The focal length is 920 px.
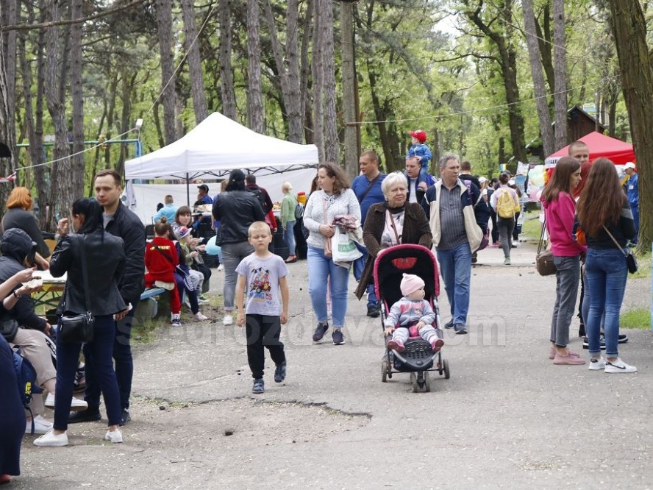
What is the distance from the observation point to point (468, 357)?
9215mm

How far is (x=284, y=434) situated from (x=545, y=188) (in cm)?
351

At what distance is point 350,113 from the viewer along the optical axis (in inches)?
950

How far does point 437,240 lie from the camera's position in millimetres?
10545

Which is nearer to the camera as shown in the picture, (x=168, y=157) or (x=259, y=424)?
(x=259, y=424)

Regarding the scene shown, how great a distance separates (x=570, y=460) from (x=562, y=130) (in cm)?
2510

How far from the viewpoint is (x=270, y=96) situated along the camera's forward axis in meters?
47.0

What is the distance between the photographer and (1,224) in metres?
10.5

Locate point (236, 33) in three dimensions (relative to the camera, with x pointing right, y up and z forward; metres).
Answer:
(-3.58, 8.41, 36.44)

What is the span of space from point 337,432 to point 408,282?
1798 mm

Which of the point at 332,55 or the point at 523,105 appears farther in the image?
the point at 523,105

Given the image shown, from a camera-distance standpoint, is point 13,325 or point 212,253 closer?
point 13,325

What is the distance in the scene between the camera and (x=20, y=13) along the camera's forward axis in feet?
112

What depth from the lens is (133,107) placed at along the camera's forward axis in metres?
59.7

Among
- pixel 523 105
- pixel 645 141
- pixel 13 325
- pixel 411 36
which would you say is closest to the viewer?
pixel 13 325

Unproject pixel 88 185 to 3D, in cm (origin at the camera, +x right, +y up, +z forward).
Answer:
(-1790, 451, 6902)

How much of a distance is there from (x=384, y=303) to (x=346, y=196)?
235cm

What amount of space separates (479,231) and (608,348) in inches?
104

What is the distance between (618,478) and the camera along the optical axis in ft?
17.3

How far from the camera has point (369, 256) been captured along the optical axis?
9.68 metres

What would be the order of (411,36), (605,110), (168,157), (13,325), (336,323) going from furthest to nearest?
(605,110)
(411,36)
(168,157)
(336,323)
(13,325)

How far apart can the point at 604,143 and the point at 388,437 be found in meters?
21.8

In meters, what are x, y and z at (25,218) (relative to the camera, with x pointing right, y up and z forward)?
(-3.35, 0.30, 10.20)
